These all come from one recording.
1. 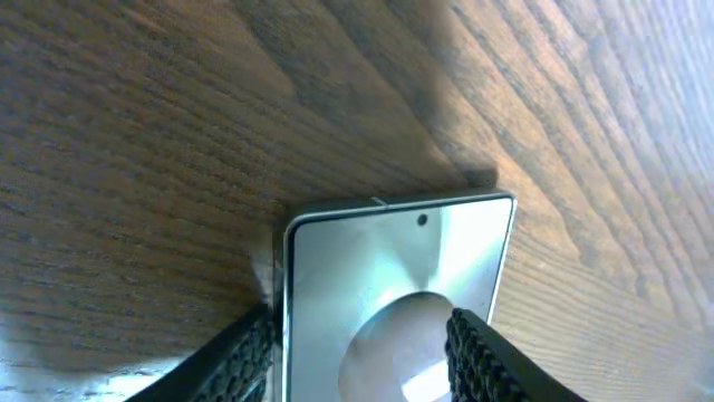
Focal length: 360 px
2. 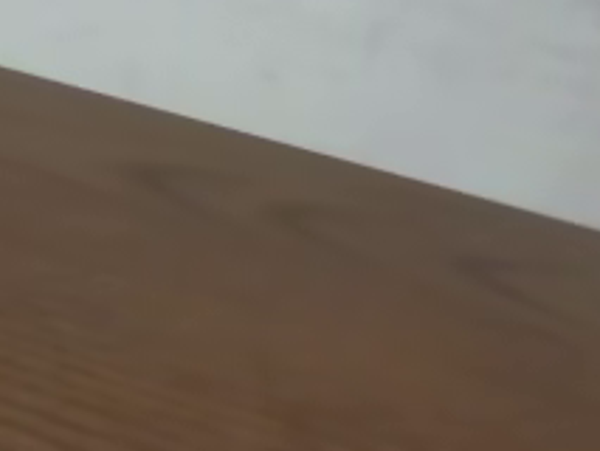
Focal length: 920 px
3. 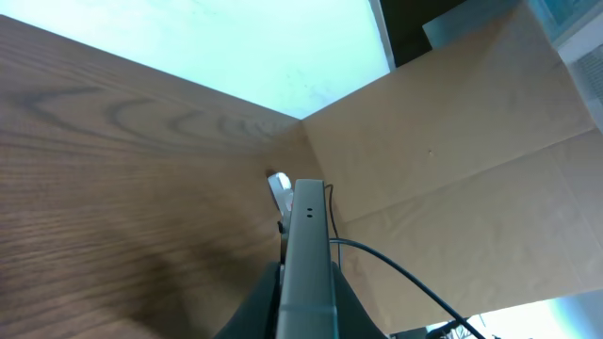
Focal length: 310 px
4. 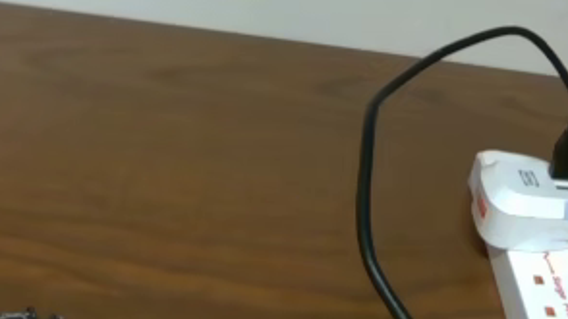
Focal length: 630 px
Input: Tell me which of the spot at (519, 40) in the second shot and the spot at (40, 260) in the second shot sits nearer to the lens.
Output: the spot at (40, 260) in the second shot
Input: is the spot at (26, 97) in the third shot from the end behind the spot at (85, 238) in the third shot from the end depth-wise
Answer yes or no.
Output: yes
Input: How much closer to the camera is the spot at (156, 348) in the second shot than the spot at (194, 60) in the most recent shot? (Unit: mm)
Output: 165mm
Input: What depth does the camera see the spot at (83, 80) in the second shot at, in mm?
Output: approximately 603mm
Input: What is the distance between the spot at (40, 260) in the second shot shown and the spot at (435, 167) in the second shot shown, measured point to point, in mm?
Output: approximately 312mm
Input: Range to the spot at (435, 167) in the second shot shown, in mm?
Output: approximately 645mm
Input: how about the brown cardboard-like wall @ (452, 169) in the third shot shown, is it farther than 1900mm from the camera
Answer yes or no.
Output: no
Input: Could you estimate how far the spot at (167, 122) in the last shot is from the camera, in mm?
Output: approximately 467mm
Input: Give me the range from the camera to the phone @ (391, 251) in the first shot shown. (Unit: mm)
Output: approximately 100mm
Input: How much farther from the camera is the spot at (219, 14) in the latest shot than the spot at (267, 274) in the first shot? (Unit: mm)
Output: 518mm
